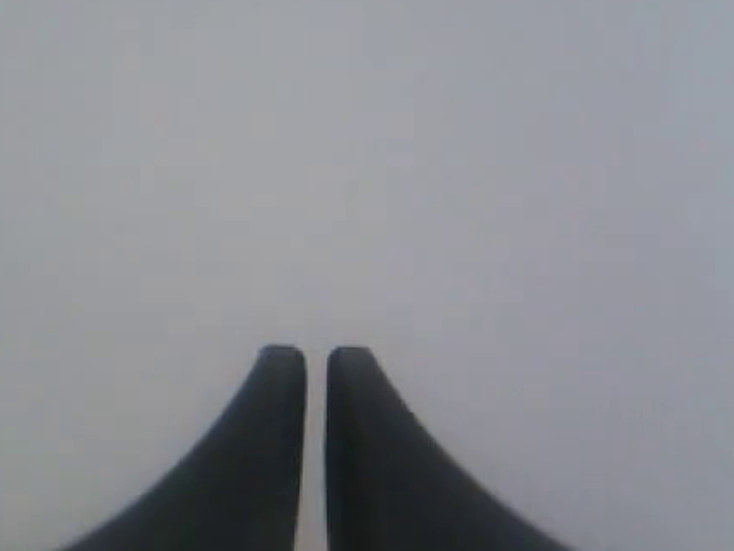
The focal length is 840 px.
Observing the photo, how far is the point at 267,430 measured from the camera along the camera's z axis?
0.091 m

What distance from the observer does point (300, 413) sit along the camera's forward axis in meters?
0.094

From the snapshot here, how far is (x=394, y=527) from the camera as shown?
72 mm

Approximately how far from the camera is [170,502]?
76 millimetres

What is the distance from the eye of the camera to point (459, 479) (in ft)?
0.271

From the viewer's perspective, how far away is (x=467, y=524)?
0.239 feet

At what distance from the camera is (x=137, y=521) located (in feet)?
0.239

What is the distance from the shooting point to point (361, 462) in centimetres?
8.6
